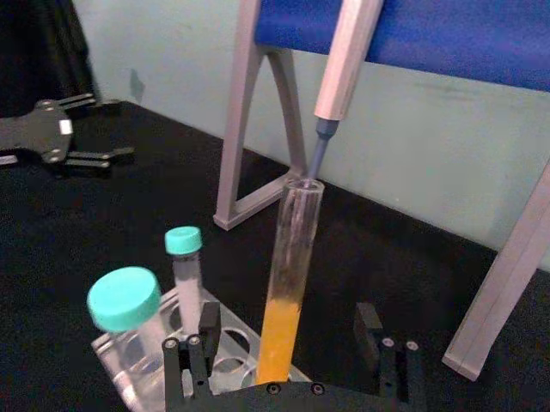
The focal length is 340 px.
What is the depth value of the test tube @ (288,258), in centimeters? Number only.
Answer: 15.8
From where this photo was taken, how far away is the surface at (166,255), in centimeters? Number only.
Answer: 37.5
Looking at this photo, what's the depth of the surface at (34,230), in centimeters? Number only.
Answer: 40.9
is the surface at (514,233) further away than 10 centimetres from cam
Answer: Yes.
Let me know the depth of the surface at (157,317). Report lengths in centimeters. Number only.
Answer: 18.6
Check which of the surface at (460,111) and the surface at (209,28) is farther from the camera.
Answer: surface at (209,28)
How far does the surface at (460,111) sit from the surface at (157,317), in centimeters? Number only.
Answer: 34.2
